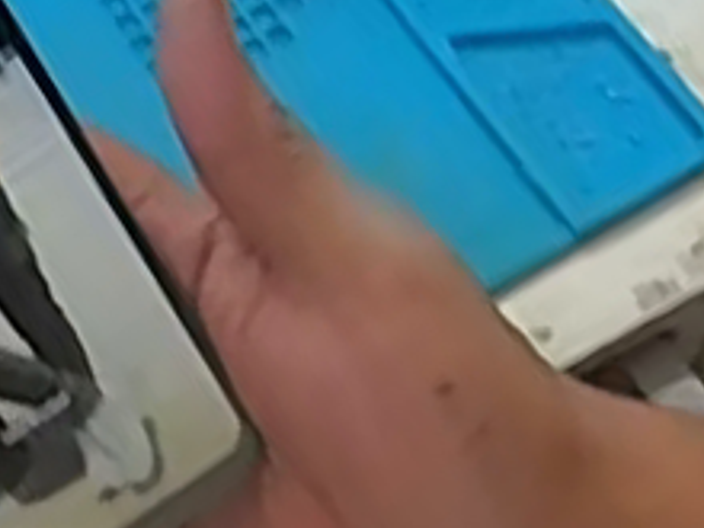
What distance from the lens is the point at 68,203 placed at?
0.344 meters

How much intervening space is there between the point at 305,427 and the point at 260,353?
0.056 ft

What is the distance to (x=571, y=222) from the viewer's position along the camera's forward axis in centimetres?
45.8

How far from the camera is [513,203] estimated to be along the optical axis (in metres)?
0.460

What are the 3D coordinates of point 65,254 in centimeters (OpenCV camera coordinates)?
(-5.6, -0.2, 34.5)

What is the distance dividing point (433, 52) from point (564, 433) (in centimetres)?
14.8

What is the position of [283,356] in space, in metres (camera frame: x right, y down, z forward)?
(-0.013, 0.018, 0.343)

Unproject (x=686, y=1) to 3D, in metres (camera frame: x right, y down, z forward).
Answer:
(0.090, -0.071, 0.492)

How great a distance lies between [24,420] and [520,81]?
18.6 cm

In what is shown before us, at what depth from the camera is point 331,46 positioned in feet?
1.560

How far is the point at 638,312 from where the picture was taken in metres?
0.452

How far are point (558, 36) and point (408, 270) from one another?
164 millimetres

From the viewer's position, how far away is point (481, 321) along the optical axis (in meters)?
0.347

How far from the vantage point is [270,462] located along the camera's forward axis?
0.364m

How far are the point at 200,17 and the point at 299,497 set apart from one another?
10.1cm

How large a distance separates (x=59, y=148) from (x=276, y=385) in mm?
62

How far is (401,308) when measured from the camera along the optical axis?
333mm

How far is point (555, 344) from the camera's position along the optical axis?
0.449m
